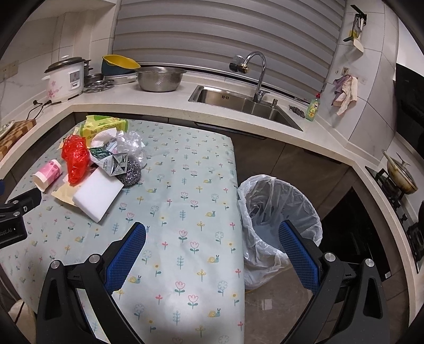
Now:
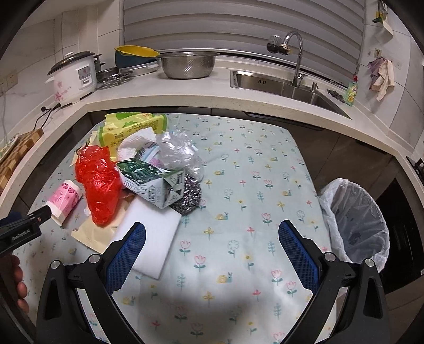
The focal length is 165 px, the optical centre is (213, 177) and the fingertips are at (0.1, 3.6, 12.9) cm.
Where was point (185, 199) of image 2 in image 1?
[128, 175]
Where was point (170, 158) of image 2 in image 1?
[122, 147]
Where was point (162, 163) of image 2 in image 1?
[117, 151]
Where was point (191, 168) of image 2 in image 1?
[137, 157]
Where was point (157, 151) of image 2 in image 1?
[116, 144]
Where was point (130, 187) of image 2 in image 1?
[94, 161]
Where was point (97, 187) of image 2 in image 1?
[75, 158]
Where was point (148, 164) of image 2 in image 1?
[109, 151]
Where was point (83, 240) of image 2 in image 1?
[59, 196]
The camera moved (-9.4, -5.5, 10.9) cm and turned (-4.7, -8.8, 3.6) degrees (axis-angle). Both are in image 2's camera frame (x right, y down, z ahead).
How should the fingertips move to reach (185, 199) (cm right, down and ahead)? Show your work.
Same point in image 1: (128, 175)
Lens distortion: small
With the camera's turn undone = (128, 175) rotated by (4.7, 8.8, -3.6) degrees = (157, 166)
Shift in y = 166 - 199 = -33 px
Pixels from centre = 166 - 177 = -11 px
Depth = (focal length × move down - pixels from centre × move ahead) / shift = (165 × (-5.5) - (-11) × 10.9) / (-33) = (-907.5 - (-119.9)) / (-33) = -787.6 / (-33) = 23.9 cm
Right of the camera = (x - centre x) × depth / focal length = (185 - 213) × 23.9 / 165 = -4.1 cm
Down from the camera = (y - centre y) × depth / focal length = (199 - 177) × 23.9 / 165 = 3.2 cm
Offset = (right, down, depth) - fingertips = (-4.1, 3.2, 23.9) - (0.1, 3.6, 12.9) = (-4.2, -0.4, 11.0) cm
Would the fingertips close on that exact spot? no
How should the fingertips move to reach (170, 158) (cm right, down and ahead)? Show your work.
Same point in image 1: (122, 147)
Lens distortion: too large to triangulate
Estimated depth ≈ 23.7 cm
Right of the camera ≈ -6.3 cm
Down from the camera ≈ -2.9 cm
Offset = (right, down, depth) - fingertips = (-6.3, -2.9, 23.7) - (0.1, 3.6, 12.9) = (-6.4, -6.5, 10.8) cm
Would the fingertips close on that exact spot? no
